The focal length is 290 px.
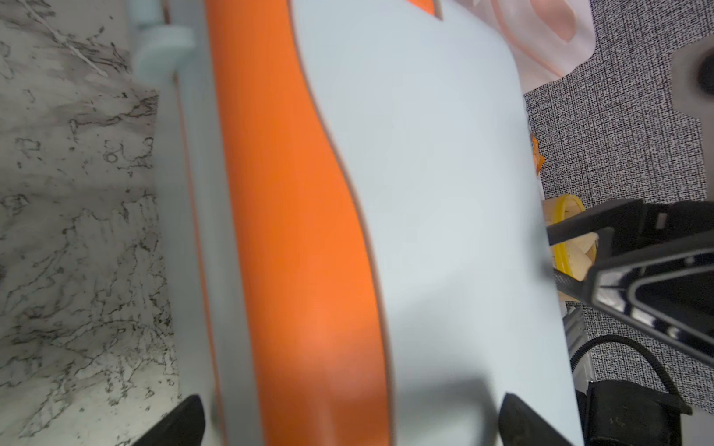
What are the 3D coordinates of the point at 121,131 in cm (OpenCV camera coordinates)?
(-13.5, -4.9, 16.6)

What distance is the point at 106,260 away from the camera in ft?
0.50

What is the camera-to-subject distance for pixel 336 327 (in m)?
0.06

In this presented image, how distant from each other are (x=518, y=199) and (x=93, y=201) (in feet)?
0.68

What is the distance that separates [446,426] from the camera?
0.247ft

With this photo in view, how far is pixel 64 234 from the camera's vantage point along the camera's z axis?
0.14 m

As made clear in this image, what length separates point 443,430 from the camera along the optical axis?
0.245 ft

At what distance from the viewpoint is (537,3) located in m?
0.21

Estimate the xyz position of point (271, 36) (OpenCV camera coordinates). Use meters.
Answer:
(-0.019, -0.037, 0.065)

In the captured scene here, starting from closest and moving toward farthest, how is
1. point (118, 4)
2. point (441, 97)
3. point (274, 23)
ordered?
point (274, 23) < point (441, 97) < point (118, 4)

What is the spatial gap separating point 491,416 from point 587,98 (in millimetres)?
713

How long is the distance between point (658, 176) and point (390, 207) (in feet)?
2.30

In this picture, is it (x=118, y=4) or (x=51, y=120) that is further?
(x=118, y=4)

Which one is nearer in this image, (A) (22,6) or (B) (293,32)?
(B) (293,32)

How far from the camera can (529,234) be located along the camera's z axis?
119mm

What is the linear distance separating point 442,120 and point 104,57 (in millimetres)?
194

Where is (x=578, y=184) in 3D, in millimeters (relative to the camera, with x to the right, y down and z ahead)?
(450, -71, 626)

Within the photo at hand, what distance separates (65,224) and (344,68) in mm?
166

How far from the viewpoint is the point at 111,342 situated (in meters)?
0.15

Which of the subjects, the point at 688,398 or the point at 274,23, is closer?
the point at 274,23

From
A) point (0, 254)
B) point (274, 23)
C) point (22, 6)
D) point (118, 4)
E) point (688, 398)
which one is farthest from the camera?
point (688, 398)

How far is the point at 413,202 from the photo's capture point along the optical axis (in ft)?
0.26

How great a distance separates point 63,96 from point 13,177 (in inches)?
1.81
